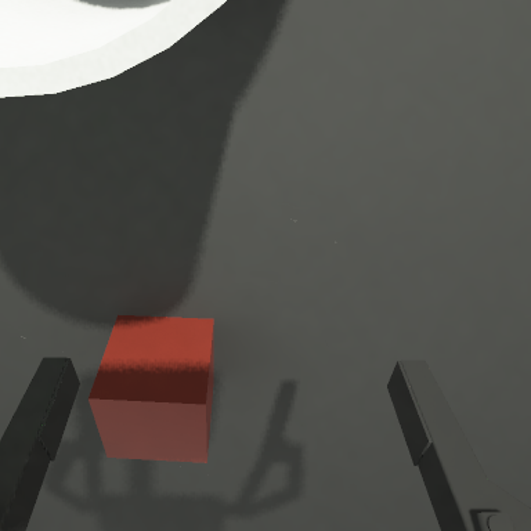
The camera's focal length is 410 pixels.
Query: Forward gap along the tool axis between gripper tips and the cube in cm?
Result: 3.5
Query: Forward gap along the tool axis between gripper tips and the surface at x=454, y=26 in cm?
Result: 8.2
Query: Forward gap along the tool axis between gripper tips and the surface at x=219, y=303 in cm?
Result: 8.2
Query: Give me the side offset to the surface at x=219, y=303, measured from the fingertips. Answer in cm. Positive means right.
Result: -0.6
